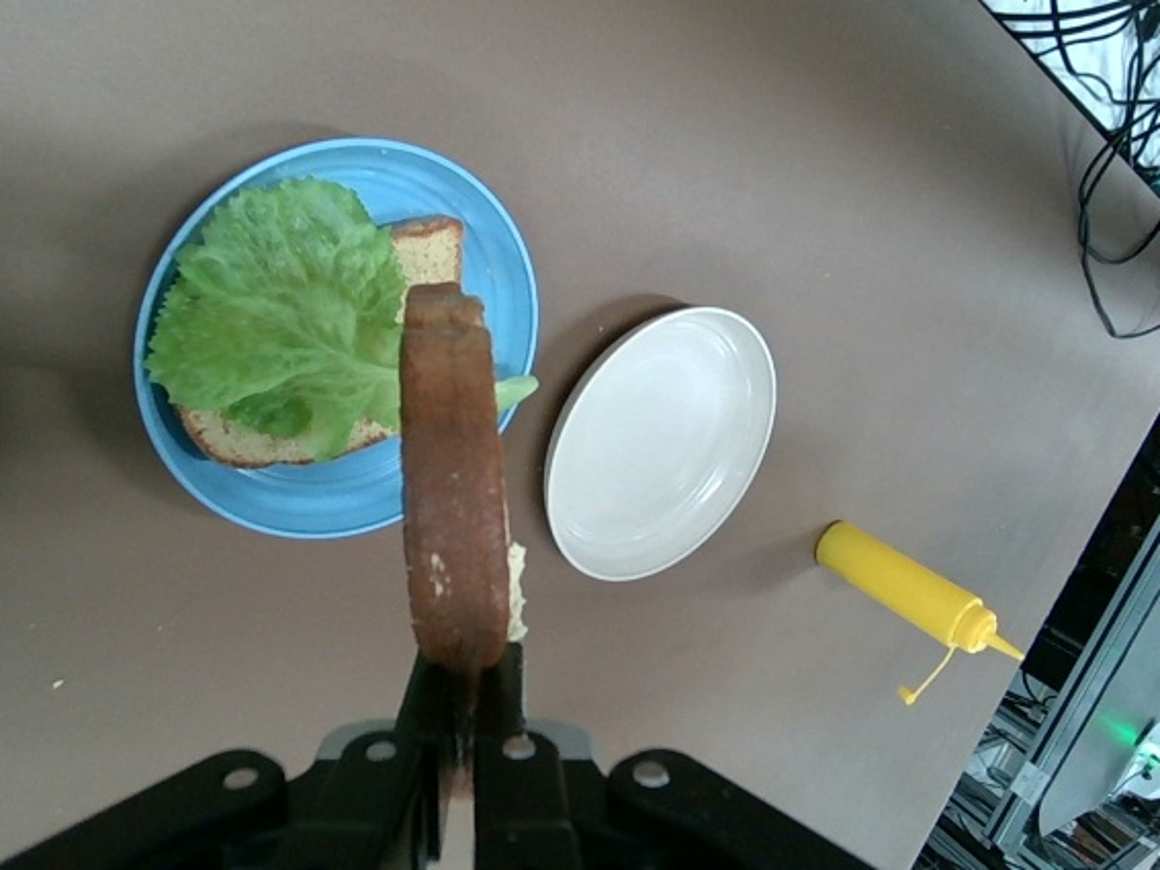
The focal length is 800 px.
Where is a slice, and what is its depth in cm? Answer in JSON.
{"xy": [459, 482], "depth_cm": 13.6}
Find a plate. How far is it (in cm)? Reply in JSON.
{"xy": [309, 498], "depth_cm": 40.3}
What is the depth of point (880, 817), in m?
1.148
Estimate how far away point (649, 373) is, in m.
0.521
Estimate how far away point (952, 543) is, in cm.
91.5
